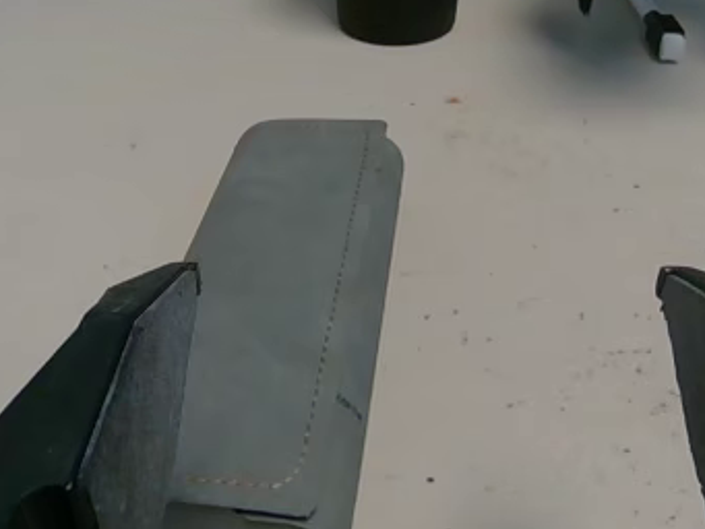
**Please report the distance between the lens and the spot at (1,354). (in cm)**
23.3

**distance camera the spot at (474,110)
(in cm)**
33.4

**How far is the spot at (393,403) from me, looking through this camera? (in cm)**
21.5

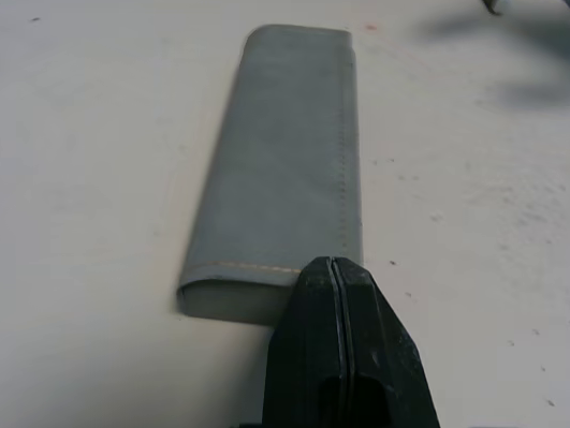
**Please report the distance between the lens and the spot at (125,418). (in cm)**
11.9

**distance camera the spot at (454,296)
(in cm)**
15.2

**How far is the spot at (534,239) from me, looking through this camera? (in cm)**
17.2

